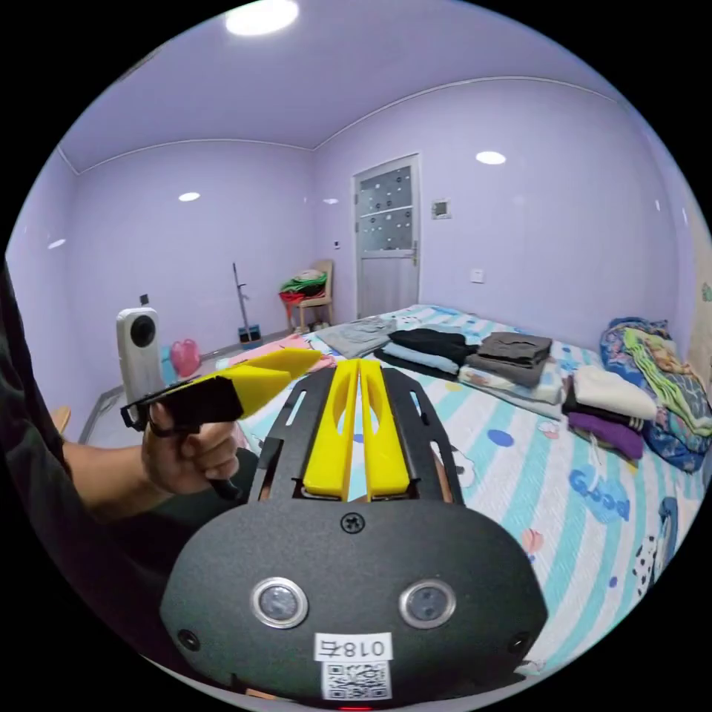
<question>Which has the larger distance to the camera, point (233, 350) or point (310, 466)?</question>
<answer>Point (233, 350)</answer>
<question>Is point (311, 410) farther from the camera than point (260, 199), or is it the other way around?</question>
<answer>Point (260, 199)</answer>
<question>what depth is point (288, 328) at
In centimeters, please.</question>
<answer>Around 226 cm</answer>
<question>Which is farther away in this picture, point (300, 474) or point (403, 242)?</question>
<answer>Point (403, 242)</answer>
